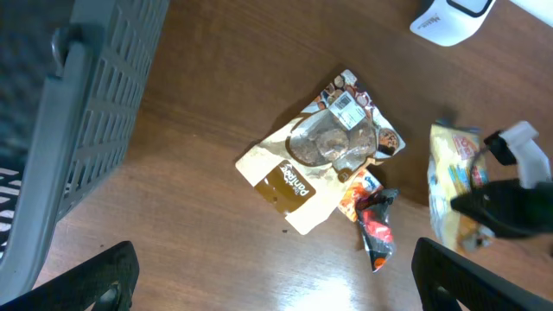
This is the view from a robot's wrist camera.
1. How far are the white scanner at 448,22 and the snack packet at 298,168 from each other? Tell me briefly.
319 millimeters or so.
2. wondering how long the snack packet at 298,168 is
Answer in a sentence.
I'd say 220 millimeters.
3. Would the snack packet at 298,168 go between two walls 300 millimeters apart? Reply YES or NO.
YES
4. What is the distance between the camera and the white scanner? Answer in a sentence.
I'd say 423 millimeters.
